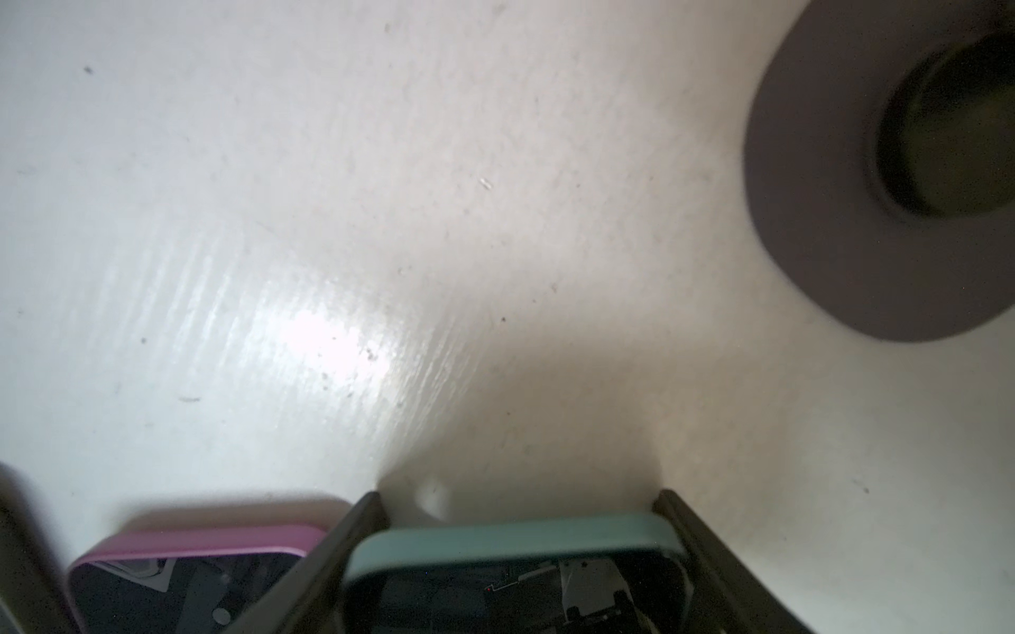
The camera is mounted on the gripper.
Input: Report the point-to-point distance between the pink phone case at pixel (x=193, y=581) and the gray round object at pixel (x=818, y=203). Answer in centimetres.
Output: about 17.3cm
